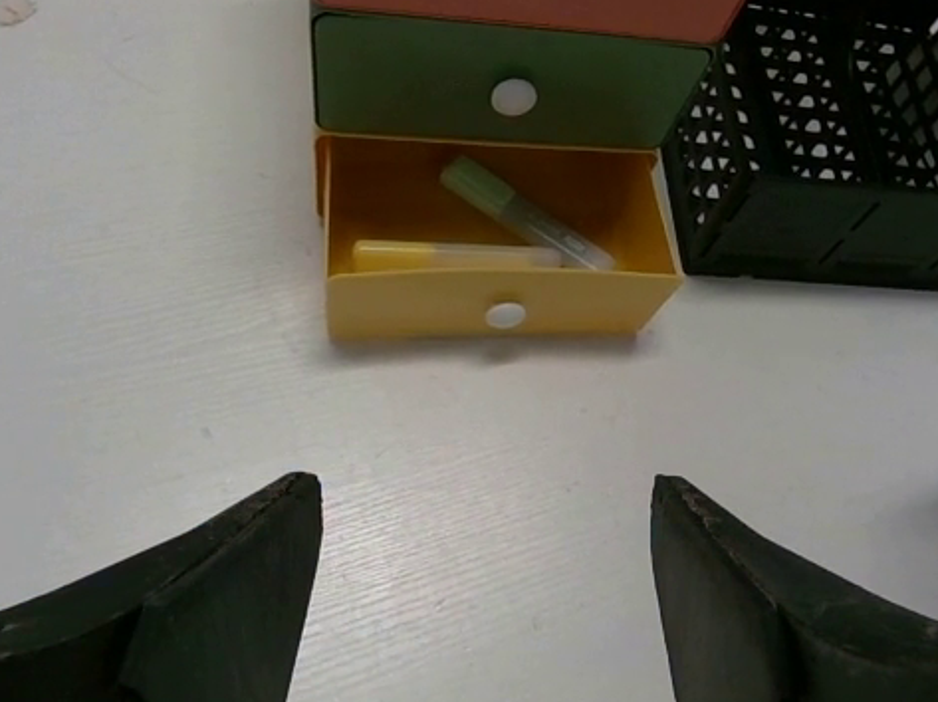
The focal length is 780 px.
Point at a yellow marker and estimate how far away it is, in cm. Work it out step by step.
Pixel: (381, 252)
Opposite edges: (353, 255), (560, 255)
Apparent size = 560 - 353 = 207 px
Real size: about 11.7 cm
Distance = focal length * real size / apparent size = 780 * 11.7 / 207 = 44.1 cm
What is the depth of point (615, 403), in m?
0.447
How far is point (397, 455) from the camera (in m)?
0.408
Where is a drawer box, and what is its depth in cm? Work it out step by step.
Pixel: (381, 193)
Opposite edges: (327, 239), (666, 231)
Apparent size = sqrt((666 - 327)^2 + (239 - 231)^2) = 339 px
Real size: about 19.2 cm
Distance = focal length * real size / apparent size = 780 * 19.2 / 339 = 44.2 cm
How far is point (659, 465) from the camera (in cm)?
43.7
